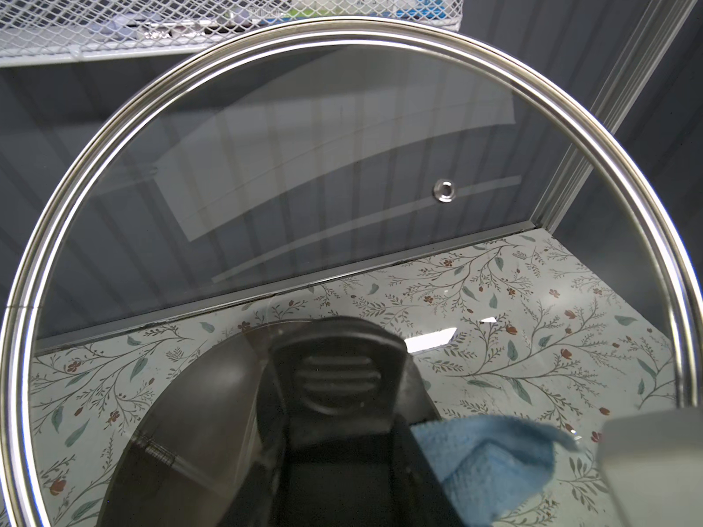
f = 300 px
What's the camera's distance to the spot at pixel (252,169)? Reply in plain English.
15.0 inches.
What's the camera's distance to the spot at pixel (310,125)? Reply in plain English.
14.4 inches.
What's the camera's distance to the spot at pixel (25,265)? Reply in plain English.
4.8 inches.
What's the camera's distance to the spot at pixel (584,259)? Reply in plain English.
23.2 inches.
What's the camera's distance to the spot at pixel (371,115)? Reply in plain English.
15.1 inches.
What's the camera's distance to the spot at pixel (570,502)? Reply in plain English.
12.9 inches.
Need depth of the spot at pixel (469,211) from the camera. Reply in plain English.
Roughly 22.5 inches.
